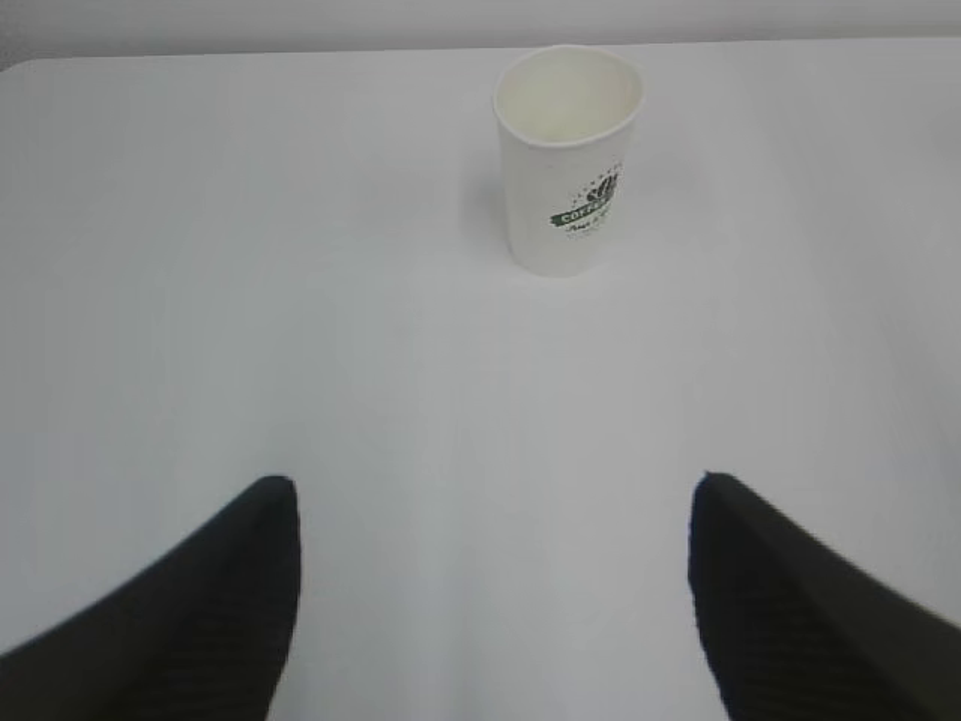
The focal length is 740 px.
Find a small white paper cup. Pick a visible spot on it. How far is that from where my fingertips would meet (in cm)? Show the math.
Where the fingertips would meet: at (494, 530), depth ~ 12.0 cm
Small white paper cup: at (568, 158), depth ~ 37.9 cm
Forward = object depth - fingertip depth = 37.9 - 12.0 = 25.9 cm
Right of the fingertips ~ 4.3 cm
Down from the fingertips ~ -12.3 cm
Total distance = sqrt(forward**2 + right**2 + down**2) = sqrt(25.9**2 + 4.3**2 + (-12.3)**2) = 29.0 cm
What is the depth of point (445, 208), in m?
0.510
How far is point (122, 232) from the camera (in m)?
0.499
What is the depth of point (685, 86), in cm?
59.1
